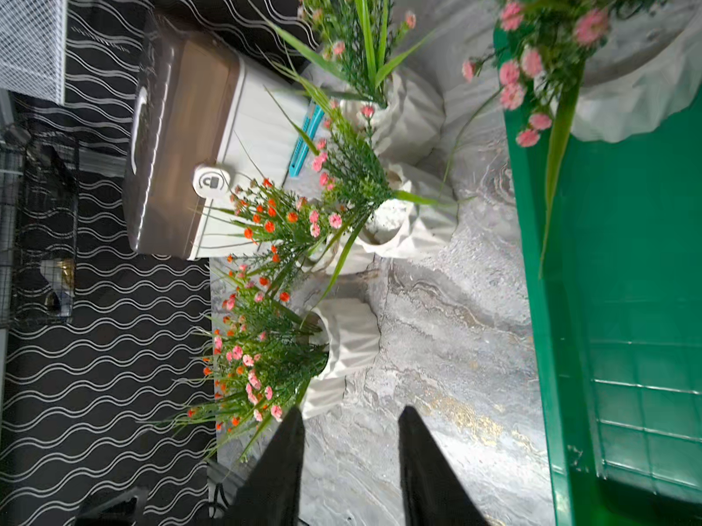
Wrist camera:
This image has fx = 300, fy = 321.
distance camera to the point at (642, 230) - 20.5 cm.
distance between the point at (264, 369) and the point at (600, 203) - 32.0 cm.
depth of the point at (195, 150) - 44.4 cm.
more distant: the point at (261, 133) or the point at (131, 357) - The point at (131, 357).
range to the point at (517, 69) - 13.5 cm.
